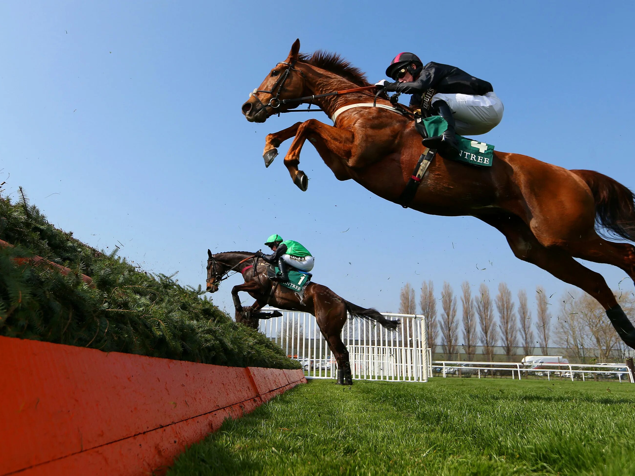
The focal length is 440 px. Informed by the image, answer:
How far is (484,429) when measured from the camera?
259cm

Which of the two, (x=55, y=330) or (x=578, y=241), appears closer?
(x=55, y=330)

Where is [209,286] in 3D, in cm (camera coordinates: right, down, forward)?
(-252, 114, 1039)

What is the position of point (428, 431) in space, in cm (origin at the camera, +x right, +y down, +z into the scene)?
(69, 119, 267)

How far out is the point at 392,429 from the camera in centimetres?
275

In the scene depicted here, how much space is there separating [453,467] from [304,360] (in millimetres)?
13718

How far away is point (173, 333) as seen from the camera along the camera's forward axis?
271cm

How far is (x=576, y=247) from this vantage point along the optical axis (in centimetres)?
394

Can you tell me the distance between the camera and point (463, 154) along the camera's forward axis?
12.5ft

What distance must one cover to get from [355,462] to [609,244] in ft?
11.6

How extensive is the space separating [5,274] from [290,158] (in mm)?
2788

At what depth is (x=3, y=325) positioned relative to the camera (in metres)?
1.35

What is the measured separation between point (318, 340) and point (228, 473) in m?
13.9

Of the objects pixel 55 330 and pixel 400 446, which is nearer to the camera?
pixel 55 330

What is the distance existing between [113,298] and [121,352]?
0.43 m

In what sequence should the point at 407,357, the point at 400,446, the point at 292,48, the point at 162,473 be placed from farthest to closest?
the point at 407,357 > the point at 292,48 > the point at 400,446 > the point at 162,473

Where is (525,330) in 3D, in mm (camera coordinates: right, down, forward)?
(19501, 8622, 40449)

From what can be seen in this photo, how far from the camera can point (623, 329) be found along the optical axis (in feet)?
13.7

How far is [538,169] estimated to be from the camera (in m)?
3.96

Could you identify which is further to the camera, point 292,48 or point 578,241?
point 292,48

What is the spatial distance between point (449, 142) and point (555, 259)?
1.78 metres

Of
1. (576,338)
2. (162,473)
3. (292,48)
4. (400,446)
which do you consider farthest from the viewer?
(576,338)

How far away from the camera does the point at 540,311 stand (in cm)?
4034
